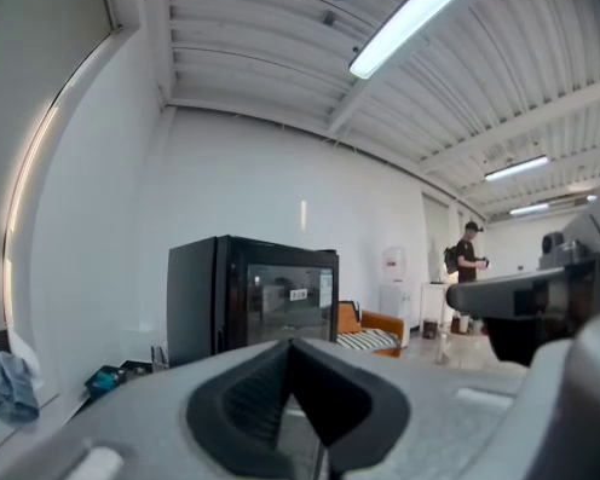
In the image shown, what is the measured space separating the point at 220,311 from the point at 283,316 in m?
0.14

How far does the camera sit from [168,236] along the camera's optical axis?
1.40m

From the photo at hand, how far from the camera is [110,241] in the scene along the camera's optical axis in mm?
925

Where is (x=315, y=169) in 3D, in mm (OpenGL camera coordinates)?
(188, 836, -2116)

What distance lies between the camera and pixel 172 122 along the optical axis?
1.51m

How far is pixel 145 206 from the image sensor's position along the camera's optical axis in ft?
4.37

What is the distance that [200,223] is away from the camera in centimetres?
153.2

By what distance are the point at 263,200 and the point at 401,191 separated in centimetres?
222.2

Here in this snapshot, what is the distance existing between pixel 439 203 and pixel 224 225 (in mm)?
4171

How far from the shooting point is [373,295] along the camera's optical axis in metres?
2.21

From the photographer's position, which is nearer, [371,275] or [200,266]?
[200,266]

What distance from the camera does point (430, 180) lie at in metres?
3.03

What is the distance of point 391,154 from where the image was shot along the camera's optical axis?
2.58m

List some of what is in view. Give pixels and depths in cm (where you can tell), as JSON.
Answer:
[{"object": "fridge", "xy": [249, 295], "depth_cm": 29.7}, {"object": "person", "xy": [467, 250]}]

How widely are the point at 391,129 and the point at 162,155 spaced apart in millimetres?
2781

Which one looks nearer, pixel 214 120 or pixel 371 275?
pixel 214 120

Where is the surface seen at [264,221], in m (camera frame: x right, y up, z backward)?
(-0.352, 0.183, -1.782)

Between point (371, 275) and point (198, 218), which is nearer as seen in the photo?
point (198, 218)
